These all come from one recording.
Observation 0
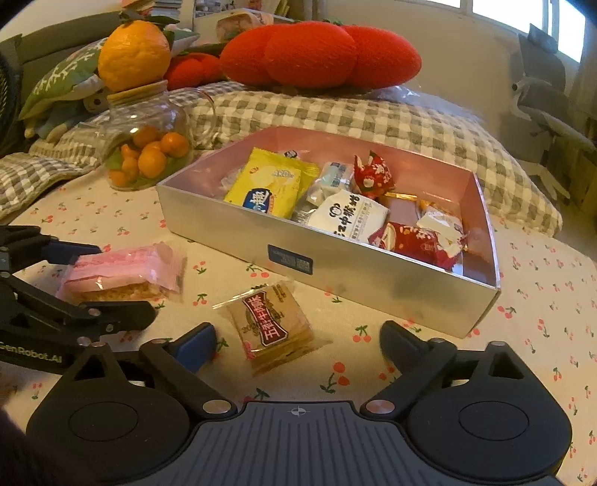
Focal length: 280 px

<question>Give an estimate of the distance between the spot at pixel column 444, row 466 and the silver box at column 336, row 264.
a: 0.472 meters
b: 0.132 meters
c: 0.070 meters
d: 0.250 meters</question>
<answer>b</answer>
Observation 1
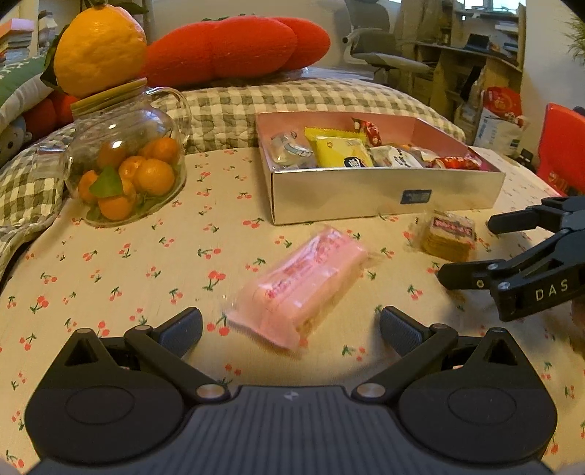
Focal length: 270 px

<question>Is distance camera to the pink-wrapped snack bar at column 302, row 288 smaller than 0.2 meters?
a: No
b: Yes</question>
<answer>b</answer>
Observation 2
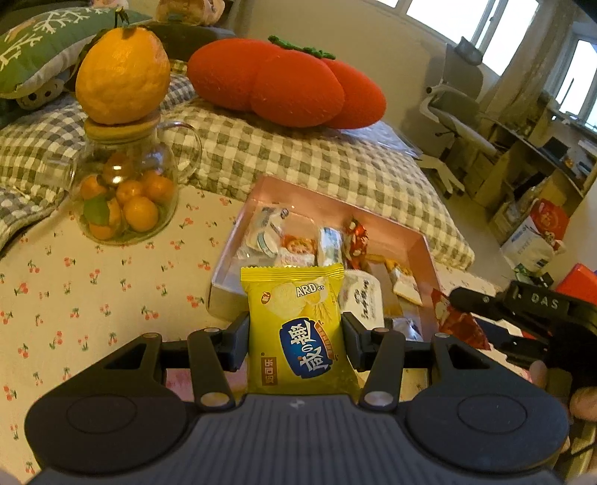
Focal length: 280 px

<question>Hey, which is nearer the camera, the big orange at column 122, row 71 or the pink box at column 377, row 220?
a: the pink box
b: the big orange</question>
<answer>b</answer>
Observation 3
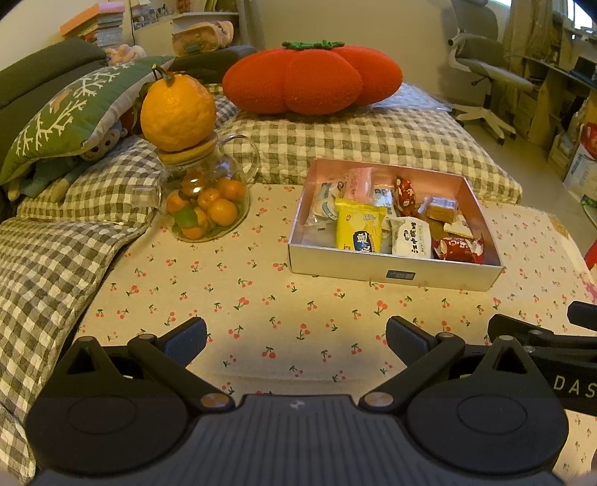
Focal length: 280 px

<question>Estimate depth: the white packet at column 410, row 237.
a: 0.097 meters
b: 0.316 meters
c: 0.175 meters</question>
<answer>b</answer>
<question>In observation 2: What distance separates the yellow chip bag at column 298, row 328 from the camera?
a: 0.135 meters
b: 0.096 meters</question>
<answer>a</answer>
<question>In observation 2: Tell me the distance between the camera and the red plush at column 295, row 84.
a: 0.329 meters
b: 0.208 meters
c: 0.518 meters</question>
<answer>a</answer>
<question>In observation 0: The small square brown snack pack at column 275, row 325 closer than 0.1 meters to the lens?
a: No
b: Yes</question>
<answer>a</answer>
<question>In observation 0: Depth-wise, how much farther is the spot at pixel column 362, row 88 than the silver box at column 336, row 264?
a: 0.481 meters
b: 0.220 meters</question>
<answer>b</answer>
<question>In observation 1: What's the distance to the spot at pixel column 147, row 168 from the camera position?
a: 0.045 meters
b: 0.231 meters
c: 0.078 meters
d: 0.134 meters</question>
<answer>b</answer>
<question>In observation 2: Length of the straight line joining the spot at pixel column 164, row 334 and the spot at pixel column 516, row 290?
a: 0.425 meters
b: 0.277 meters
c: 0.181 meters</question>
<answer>b</answer>
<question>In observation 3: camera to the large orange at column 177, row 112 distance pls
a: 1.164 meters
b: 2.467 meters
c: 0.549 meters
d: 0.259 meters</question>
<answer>d</answer>
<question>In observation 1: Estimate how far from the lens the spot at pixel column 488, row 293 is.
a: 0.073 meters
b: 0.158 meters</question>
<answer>b</answer>
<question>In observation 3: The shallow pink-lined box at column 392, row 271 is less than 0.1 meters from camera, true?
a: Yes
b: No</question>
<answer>b</answer>
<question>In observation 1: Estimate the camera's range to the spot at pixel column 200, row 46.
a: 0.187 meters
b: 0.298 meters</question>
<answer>b</answer>
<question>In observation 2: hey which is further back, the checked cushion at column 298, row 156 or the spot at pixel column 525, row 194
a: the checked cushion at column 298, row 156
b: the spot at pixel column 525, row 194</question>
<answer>b</answer>
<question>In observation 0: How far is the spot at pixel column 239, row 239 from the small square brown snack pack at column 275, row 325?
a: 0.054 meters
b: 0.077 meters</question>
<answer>b</answer>
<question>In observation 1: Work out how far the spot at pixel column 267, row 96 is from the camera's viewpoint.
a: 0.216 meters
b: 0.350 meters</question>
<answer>b</answer>
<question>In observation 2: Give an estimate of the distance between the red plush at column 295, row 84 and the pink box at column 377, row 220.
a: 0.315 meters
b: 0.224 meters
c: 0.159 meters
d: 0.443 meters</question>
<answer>b</answer>
